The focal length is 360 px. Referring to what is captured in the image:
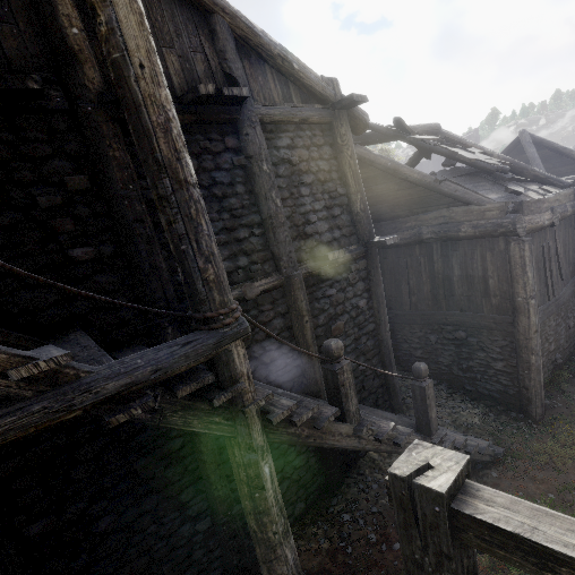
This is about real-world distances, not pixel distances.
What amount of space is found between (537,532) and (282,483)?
20.1 feet

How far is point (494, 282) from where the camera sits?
908 centimetres

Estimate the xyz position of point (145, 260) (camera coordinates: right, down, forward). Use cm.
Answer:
(-197, -36, 520)

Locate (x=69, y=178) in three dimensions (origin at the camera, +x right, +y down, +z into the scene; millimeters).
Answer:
(-2677, -1335, 4707)

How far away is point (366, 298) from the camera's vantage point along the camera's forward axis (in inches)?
327

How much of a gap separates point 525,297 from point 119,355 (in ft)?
29.0

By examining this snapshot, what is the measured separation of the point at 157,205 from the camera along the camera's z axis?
133 inches

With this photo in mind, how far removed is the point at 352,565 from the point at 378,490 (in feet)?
5.52

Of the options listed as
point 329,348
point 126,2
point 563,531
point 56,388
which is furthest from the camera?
point 329,348

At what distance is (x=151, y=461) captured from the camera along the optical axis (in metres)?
5.21

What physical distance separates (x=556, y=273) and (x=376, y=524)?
344 inches

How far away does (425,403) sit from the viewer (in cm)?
597

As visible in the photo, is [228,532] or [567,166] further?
[567,166]

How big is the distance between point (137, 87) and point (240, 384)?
9.03 ft

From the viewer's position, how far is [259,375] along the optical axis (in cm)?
645

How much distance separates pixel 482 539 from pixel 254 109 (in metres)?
6.58

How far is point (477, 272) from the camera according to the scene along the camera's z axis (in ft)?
30.7

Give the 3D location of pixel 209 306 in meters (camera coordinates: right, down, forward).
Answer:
(-0.73, 0.18, 3.47)

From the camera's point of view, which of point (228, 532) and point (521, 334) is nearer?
point (228, 532)

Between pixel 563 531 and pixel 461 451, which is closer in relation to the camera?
pixel 563 531

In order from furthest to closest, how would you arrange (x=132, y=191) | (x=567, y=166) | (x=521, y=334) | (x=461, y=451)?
(x=567, y=166)
(x=521, y=334)
(x=461, y=451)
(x=132, y=191)

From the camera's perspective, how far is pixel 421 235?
10391 mm

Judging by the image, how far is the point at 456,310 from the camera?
1003cm
